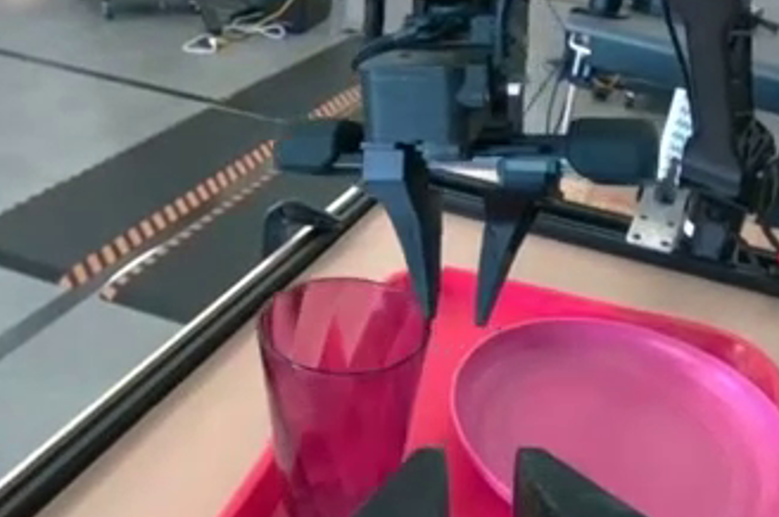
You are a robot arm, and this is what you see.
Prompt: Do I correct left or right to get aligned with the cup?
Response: left

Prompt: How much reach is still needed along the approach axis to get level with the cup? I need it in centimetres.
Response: 29.6 centimetres

